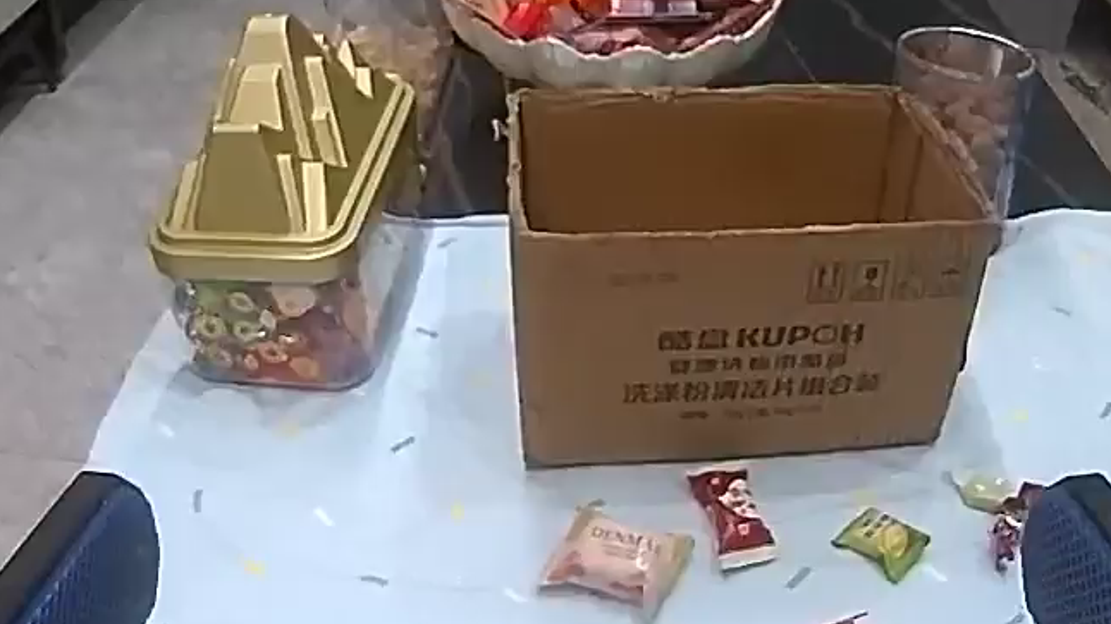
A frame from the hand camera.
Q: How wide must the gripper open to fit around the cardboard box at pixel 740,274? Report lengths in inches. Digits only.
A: 9.0
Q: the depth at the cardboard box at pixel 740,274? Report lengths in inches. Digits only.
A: 19.1
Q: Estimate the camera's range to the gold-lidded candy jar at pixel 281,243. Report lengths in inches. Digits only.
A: 21.8
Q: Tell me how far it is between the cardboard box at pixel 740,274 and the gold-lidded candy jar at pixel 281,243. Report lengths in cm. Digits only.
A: 24.6
